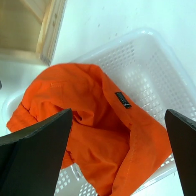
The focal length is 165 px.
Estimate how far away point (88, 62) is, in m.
0.349
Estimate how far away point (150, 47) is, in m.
0.367
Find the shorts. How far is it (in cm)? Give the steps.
Location: (96, 137)
Endpoints: (31, 82), (154, 172)
Apparent size = √((154 − 31)² + (172 − 82)²) = 152 px
Physical size ≈ 26.6 cm
Depth = focal length × physical size / apparent size = 165 × 26.6 / 152 = 28.9 cm
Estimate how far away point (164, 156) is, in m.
0.304
